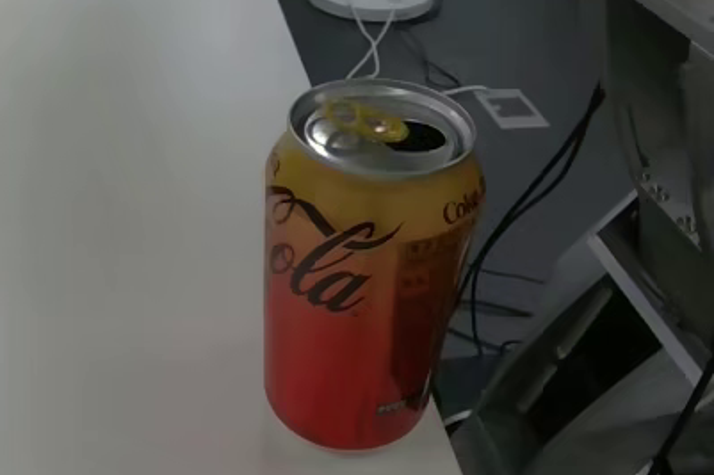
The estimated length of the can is 130 mm.
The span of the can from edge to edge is 62 mm.
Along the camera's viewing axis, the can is 199 mm out.
